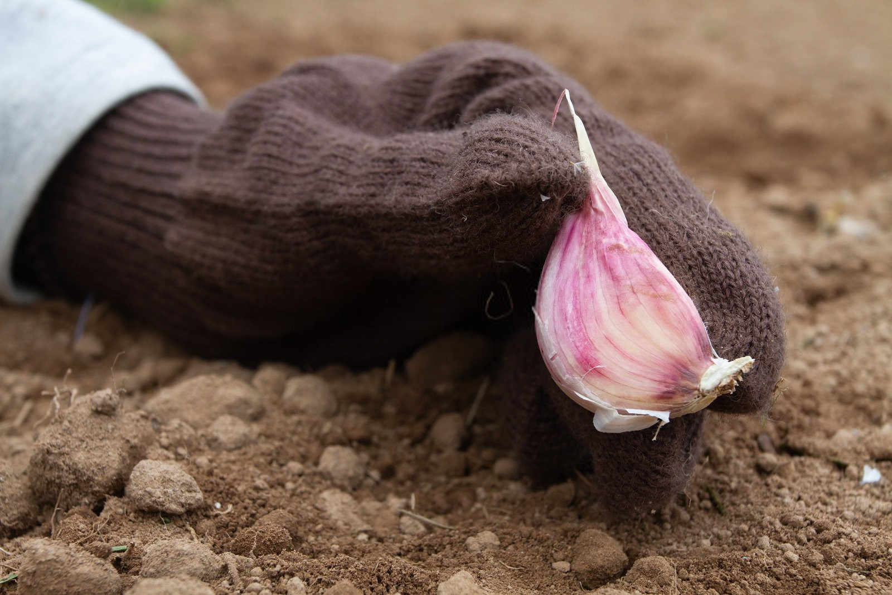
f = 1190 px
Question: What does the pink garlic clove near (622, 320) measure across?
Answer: 2.9 cm

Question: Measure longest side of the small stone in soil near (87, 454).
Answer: 2.7 cm

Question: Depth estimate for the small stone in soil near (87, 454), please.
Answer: 23.5 cm

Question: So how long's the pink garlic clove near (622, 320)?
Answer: 6.3 cm

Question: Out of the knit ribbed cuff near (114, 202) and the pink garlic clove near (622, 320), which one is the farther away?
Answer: The knit ribbed cuff

